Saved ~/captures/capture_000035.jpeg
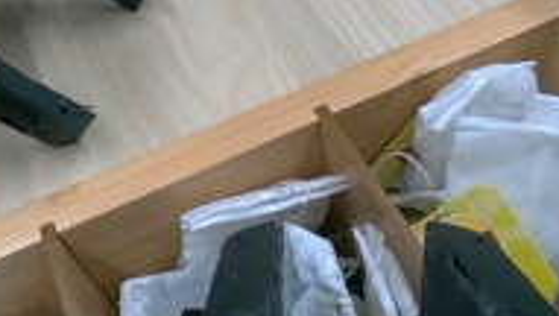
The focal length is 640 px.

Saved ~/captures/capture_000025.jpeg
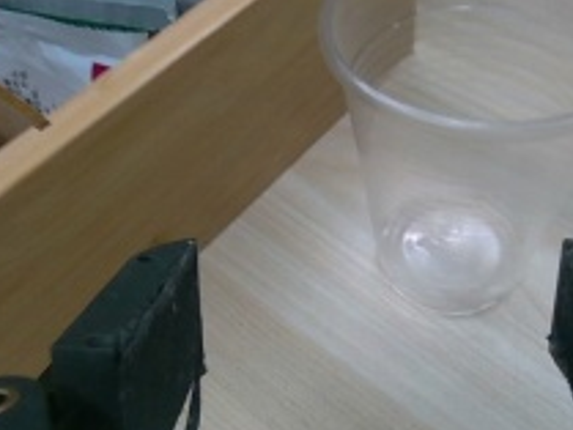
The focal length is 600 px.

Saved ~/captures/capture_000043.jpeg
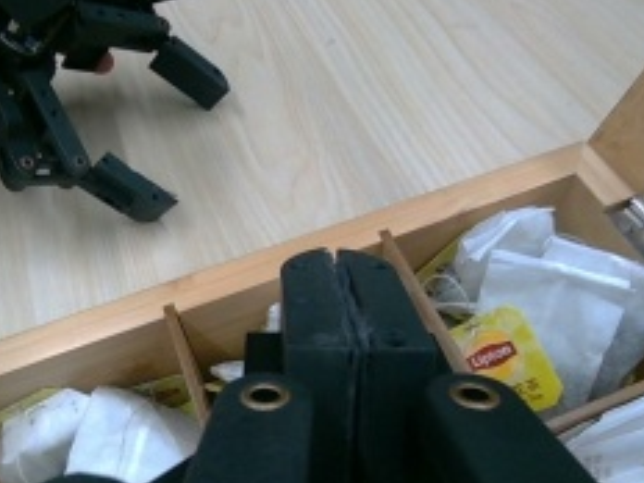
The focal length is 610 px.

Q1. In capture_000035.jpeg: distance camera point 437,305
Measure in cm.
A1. Around 8.9cm.

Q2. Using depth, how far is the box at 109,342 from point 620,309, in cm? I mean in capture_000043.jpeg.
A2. That's roughly 14.8cm.

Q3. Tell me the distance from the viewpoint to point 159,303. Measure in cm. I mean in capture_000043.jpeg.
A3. Roughly 17.7cm.

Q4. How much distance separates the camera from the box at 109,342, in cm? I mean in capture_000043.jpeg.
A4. I'd estimate 17.3cm.

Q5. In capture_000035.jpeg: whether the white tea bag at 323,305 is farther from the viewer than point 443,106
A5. no

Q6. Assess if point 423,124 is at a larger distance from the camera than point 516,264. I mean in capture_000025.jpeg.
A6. no

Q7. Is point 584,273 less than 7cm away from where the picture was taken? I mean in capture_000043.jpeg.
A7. no

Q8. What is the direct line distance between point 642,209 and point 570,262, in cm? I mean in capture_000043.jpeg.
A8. Close to 3.3cm.

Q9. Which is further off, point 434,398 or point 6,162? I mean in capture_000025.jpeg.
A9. It's point 434,398.

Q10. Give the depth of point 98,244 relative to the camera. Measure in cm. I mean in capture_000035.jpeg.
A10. 15.2cm from the camera.

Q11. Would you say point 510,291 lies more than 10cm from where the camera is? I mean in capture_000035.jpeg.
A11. no

